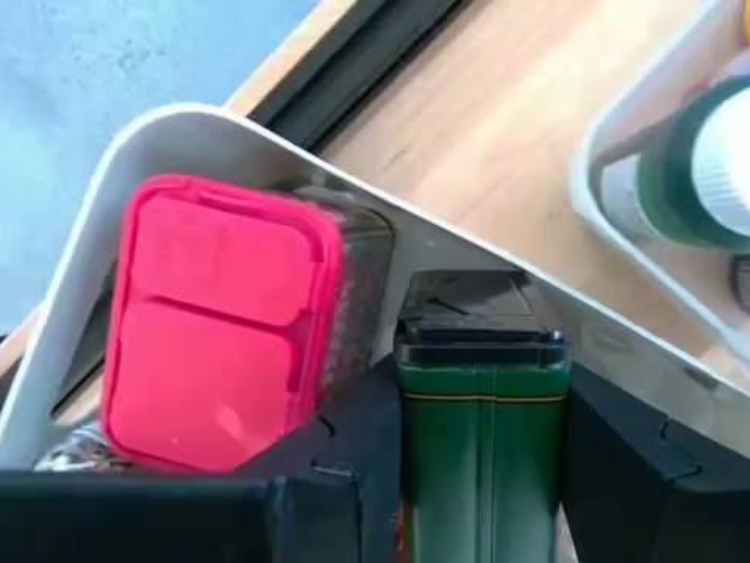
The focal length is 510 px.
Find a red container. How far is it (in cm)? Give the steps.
Position in the image: (228, 272)
Edges: (112, 312), (326, 348)
Apparent size = sqrt((326 - 112)**2 + (348 - 312)**2) = 217 px
Actual size ~ 4.6 cm
Depth = focal length * actual size / apparent size = 510 * 4.6 / 217 = 10.8 cm
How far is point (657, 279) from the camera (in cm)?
16.9
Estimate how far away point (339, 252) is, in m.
0.103
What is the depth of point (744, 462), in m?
0.062
